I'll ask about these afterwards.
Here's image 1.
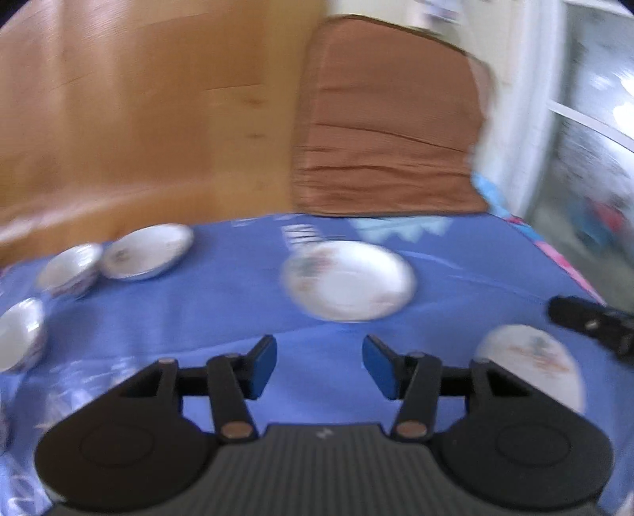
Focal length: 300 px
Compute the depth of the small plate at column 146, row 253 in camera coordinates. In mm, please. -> Approximately 328 millimetres
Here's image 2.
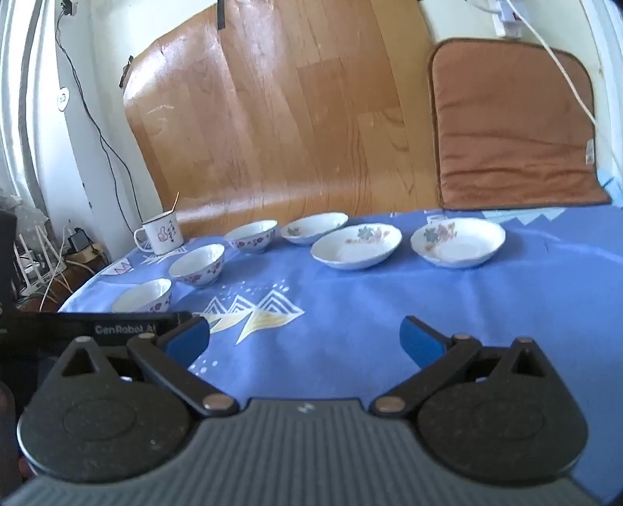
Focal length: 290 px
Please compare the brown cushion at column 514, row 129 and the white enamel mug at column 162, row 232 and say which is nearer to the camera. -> The brown cushion
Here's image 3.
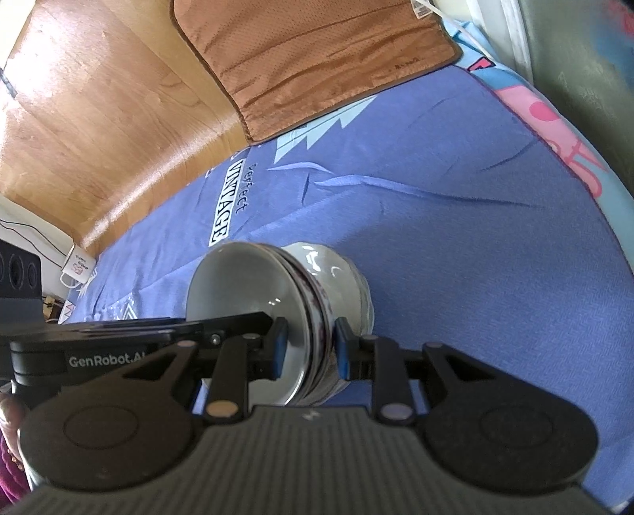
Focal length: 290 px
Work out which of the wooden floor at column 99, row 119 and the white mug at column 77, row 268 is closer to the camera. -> The wooden floor
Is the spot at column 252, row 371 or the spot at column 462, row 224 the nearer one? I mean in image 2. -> The spot at column 252, row 371
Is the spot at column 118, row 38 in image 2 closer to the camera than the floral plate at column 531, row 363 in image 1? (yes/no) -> No
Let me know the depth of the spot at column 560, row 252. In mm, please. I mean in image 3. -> Approximately 139 millimetres
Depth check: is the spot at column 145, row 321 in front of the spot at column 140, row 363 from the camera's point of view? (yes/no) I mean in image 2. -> No
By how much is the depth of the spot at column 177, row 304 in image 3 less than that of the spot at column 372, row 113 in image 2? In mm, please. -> 170 millimetres
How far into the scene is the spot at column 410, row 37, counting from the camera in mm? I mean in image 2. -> Approximately 401 millimetres
